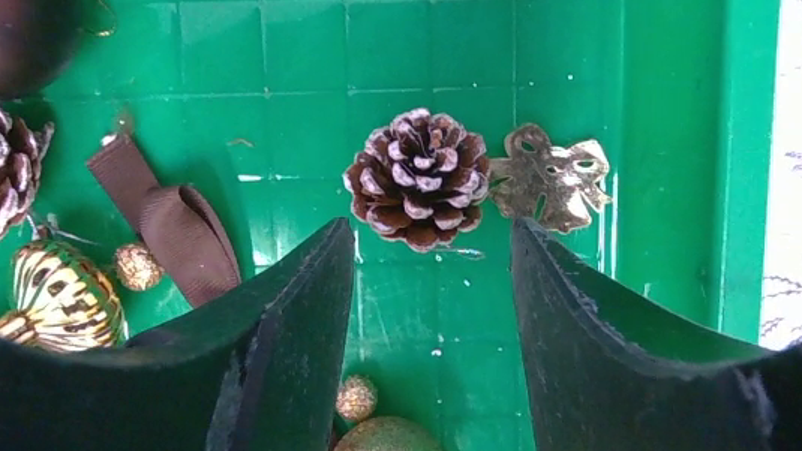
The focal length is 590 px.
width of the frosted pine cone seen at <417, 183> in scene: 1.5 inches
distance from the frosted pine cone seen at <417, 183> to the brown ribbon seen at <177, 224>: 3.0 inches
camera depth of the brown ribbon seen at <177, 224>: 6.8 inches
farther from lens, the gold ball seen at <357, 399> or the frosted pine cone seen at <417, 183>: the gold ball
